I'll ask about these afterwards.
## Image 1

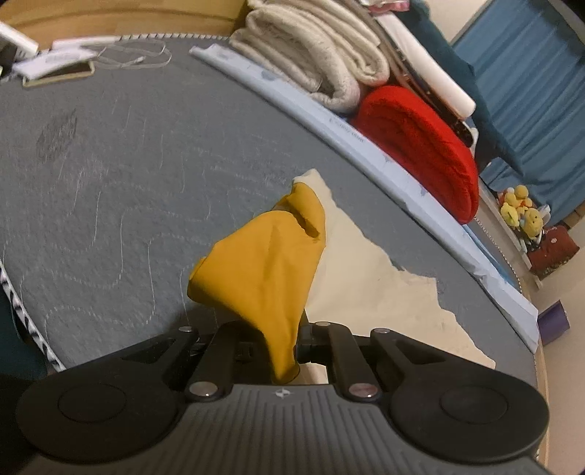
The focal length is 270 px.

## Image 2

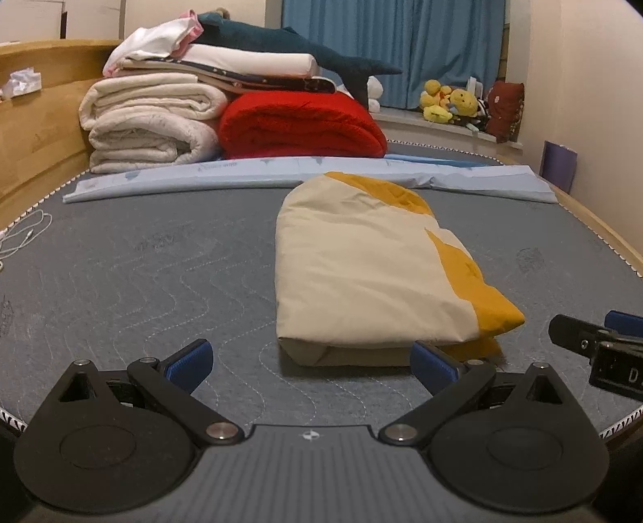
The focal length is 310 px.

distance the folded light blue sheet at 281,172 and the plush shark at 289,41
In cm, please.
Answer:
60.0
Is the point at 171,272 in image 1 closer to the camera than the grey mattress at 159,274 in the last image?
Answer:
yep
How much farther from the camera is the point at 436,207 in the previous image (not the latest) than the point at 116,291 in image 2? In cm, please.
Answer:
39.9
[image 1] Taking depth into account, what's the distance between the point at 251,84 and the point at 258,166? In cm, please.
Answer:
37.8
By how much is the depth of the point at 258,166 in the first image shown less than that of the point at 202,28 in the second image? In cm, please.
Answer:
36.9
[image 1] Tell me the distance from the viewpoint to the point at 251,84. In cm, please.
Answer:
67.5
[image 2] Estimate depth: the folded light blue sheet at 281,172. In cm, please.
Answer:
85.9
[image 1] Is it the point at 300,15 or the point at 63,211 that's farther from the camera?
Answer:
point at 300,15
